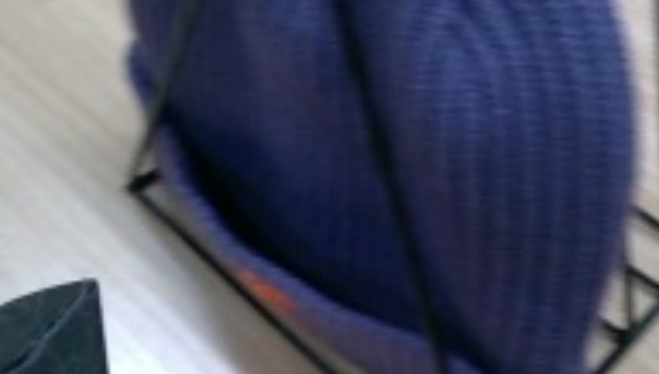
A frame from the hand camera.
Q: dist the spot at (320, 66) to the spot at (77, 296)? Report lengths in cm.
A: about 11.9 cm
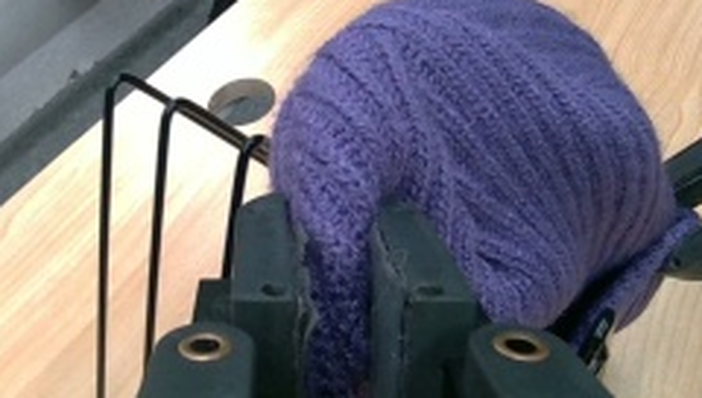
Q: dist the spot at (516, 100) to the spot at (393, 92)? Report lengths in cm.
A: about 2.4 cm
